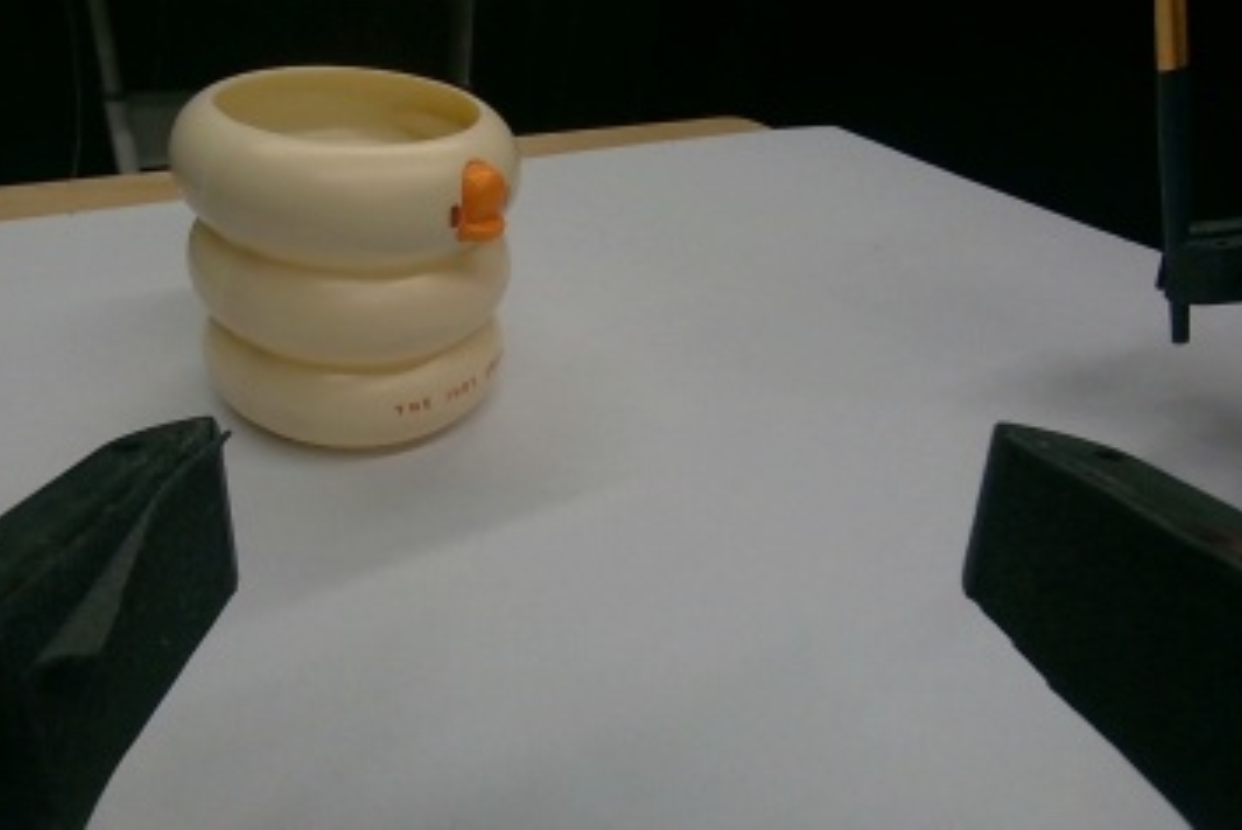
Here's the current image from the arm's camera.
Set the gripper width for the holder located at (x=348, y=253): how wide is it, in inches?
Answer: Best guess: 3.8 in.
